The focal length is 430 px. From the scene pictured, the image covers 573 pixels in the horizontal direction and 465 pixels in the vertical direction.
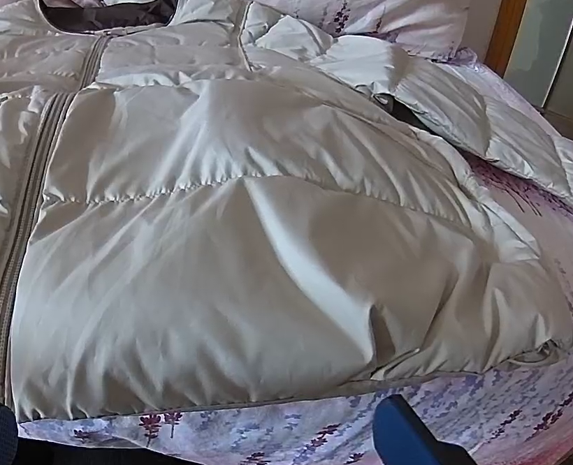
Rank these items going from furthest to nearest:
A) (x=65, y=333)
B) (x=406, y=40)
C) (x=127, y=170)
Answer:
1. (x=406, y=40)
2. (x=127, y=170)
3. (x=65, y=333)

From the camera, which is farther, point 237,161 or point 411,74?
point 411,74

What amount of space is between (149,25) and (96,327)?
1.474 ft

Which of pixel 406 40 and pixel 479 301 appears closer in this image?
pixel 479 301

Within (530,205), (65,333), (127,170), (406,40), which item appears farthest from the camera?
(406,40)

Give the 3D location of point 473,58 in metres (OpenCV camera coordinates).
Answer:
(0.331, -0.296, 0.647)

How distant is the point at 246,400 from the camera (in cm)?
13.1

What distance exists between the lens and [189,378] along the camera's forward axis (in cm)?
12.4

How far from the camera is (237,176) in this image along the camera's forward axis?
17.4 cm

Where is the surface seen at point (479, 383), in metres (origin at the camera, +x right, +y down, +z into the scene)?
(0.100, 0.070, 0.192)

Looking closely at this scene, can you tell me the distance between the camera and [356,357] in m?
0.13

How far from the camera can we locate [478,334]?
0.500 ft

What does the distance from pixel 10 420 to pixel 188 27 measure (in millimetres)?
458

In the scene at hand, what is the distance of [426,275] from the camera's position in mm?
160

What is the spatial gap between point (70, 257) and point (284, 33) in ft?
1.41

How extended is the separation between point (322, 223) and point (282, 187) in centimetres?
2.2

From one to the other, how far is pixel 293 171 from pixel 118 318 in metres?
0.10

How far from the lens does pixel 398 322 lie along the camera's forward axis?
0.14 metres

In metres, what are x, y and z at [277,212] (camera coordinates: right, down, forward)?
(-0.003, -0.007, 0.158)

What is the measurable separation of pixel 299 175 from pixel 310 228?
35 mm

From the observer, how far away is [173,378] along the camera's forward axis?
123 millimetres

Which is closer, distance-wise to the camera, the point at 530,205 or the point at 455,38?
the point at 530,205

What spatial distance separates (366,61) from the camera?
14.88 inches
